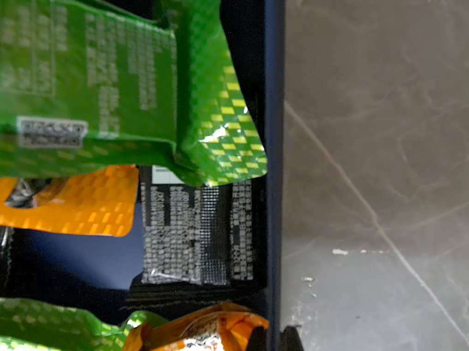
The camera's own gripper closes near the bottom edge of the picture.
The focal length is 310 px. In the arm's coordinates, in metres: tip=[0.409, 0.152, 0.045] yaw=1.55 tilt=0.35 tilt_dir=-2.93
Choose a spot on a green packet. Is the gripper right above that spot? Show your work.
Green packet: pixel (109, 87)
Going straight down, the gripper lands at: (268, 315)
Offset right in the image ~ -0.043 m
Offset up in the image ~ 0.071 m
Image right, in the arm's axes = (cos(yaw), sin(yaw)) = (cos(1.55), sin(1.55)) = (0.021, 1.000)
Image up, in the arm's axes = (-sin(yaw), cos(yaw)) = (-1.000, 0.021)
Move = offset right * image right + offset up * image up = -0.043 * (0.021, 1.000) + 0.071 * (-1.000, 0.021) = (-0.072, -0.042) m
New position = tip + move = (0.409, 0.152) + (-0.072, -0.042) = (0.337, 0.110) m
Length of the move = sqrt((-0.072)**2 + (-0.042)**2) = 0.083 m
Lined up (within 0.02 m)? 0.083 >= 0.02, so no
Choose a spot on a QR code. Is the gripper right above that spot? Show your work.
QR code: pixel (41, 133)
Going straight down, the gripper lands at: (268, 315)
Offset right in the image ~ -0.056 m
Offset up in the image ~ 0.060 m
Image right, in the arm's axes = (cos(yaw), sin(yaw)) = (cos(1.55), sin(1.55)) = (0.021, 1.000)
Image up, in the arm's axes = (-sin(yaw), cos(yaw)) = (-1.000, 0.021)
Move = offset right * image right + offset up * image up = -0.056 * (0.021, 1.000) + 0.060 * (-1.000, 0.021) = (-0.061, -0.055) m
New position = tip + move = (0.409, 0.152) + (-0.061, -0.055) = (0.348, 0.097) m
Length of the move = sqrt((-0.061)**2 + (-0.055)**2) = 0.082 m
Lined up (within 0.02 m)? 0.082 >= 0.02, so no
